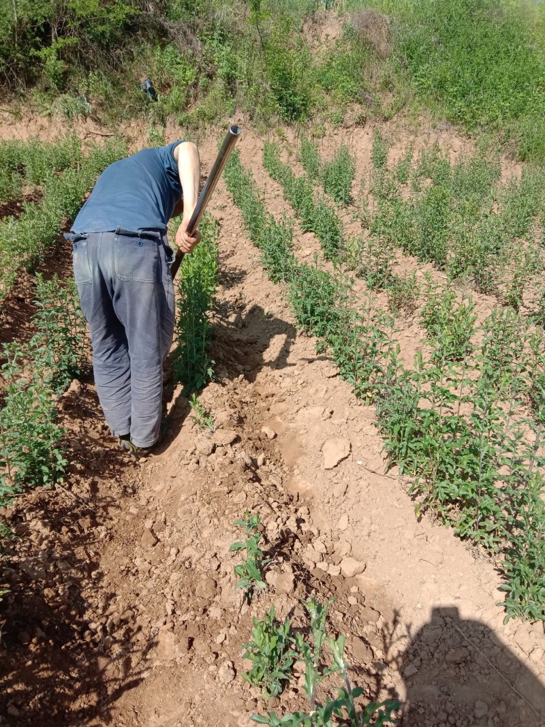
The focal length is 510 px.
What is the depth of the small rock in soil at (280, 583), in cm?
263.1
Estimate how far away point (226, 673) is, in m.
2.27
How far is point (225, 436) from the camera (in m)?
3.53
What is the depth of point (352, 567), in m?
2.93
